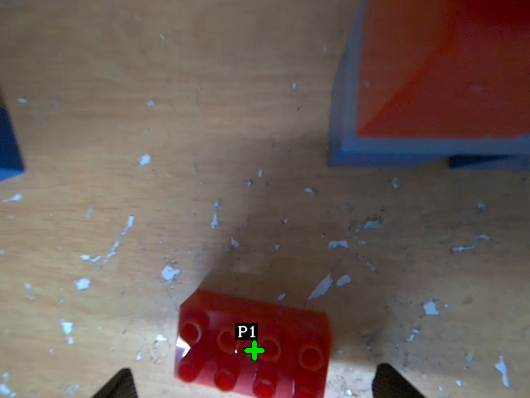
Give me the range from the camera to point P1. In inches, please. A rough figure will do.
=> 4
